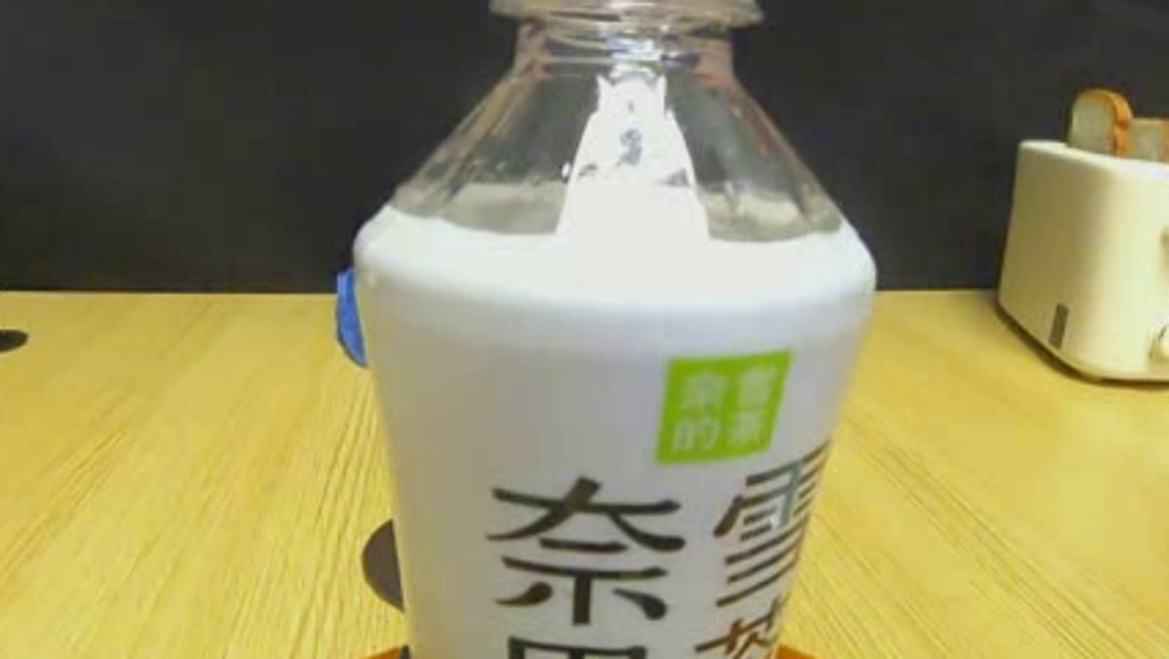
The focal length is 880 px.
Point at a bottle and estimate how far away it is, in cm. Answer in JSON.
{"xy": [607, 253], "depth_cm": 8.1}
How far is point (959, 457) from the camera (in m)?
0.43
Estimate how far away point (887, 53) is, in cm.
66.5
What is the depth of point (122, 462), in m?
0.40
